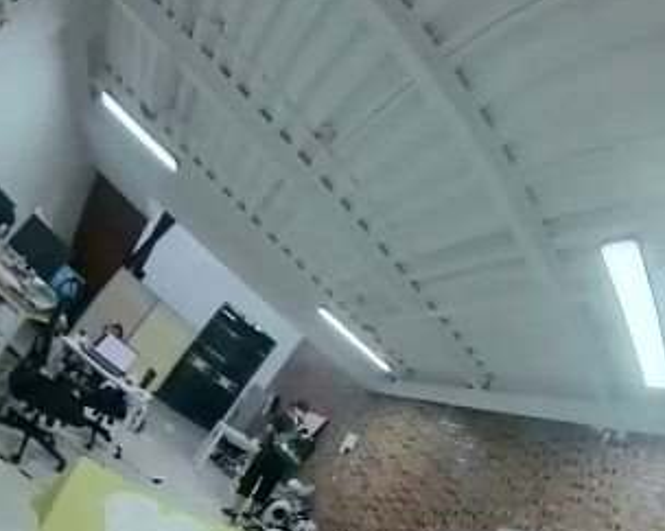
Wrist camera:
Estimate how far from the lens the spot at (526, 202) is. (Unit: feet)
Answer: 5.8
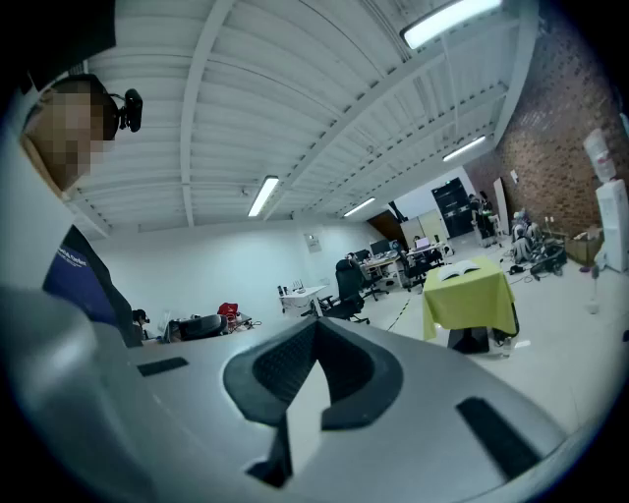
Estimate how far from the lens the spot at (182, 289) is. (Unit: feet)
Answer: 7.5
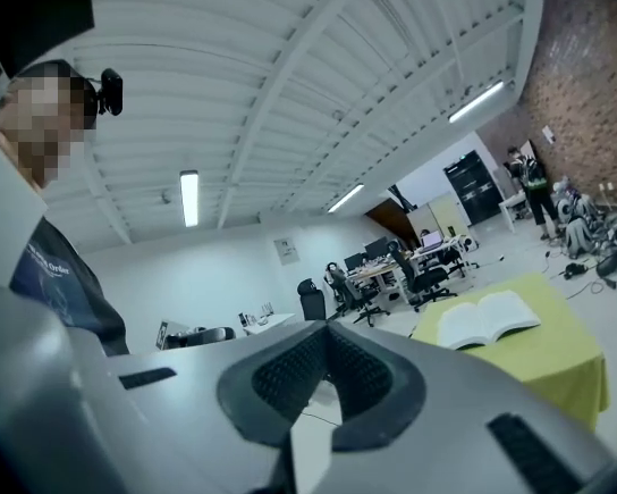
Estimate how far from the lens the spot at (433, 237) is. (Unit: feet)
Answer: 8.0
